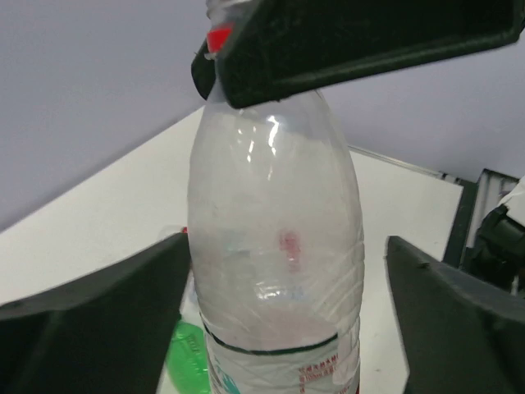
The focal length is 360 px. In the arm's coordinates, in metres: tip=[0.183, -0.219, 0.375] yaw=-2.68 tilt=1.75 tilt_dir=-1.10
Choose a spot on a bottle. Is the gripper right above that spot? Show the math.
Bottle: pixel (276, 213)
Spot straight below the gripper: (287, 241)
Gap right in the image ≈ -0.004 m
Gap up in the image ≈ -0.026 m (measured parallel to the ground, though from here the point appears above the landing spot)
Image right, in the arm's axes = (cos(yaw), sin(yaw)) = (cos(-2.68), sin(-2.68)) = (-0.895, -0.445)
Image up, in the arm's axes = (-sin(yaw), cos(yaw)) = (0.445, -0.895)
Move = gap right * image right + gap up * image up = -0.004 * (-0.895, -0.445) + (-0.026) * (0.445, -0.895) = (-0.008, 0.025) m
New position = tip + move = (0.183, -0.219) + (-0.008, 0.025) = (0.175, -0.194) m
Distance to move = sqrt((-0.008)^2 + 0.025^2) = 0.026 m
Lined up (within 0.02 m)? 0.026 >= 0.02, so no
